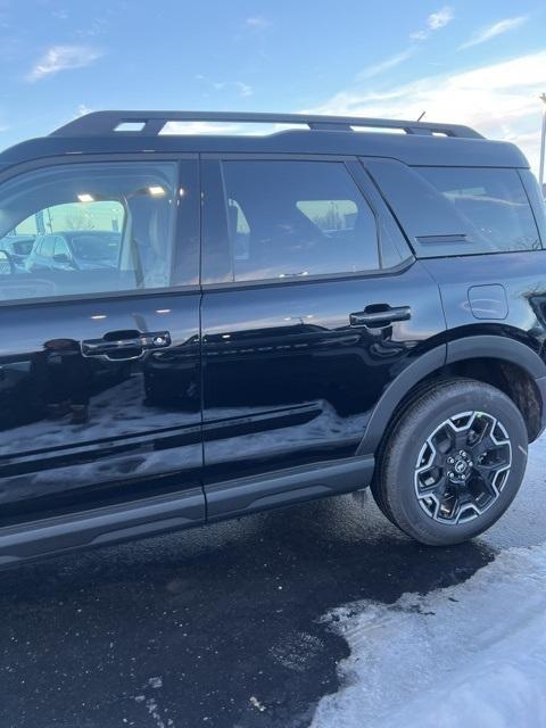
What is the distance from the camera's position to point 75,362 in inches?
74.9

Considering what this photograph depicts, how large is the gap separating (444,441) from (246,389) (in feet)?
3.56

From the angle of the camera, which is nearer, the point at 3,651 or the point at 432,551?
the point at 3,651

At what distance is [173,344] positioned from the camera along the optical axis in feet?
6.61

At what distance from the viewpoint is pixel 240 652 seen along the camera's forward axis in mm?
2121

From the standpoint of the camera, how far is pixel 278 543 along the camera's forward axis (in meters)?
2.86

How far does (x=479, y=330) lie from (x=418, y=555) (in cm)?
117

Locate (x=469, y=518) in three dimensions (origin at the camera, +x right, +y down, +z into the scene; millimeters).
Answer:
(999, 785, 2740)

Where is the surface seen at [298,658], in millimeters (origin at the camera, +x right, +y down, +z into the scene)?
(99, 1137, 2080)

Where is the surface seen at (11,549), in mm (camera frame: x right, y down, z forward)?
(-934, 665, 1925)

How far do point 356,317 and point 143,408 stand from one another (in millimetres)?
953

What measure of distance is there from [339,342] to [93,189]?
1.16 meters

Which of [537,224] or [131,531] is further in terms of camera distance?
[537,224]

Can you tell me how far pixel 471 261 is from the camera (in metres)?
2.56

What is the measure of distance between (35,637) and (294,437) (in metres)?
1.35

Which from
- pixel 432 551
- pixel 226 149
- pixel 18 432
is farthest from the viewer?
pixel 432 551

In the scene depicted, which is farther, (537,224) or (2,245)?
(537,224)

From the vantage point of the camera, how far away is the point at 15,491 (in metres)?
1.91

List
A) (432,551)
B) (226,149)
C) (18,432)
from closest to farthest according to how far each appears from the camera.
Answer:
(18,432)
(226,149)
(432,551)

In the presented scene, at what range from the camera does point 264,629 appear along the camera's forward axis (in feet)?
7.36

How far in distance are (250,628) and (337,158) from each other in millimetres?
2074

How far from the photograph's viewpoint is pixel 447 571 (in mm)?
2582

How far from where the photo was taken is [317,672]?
2.00 metres
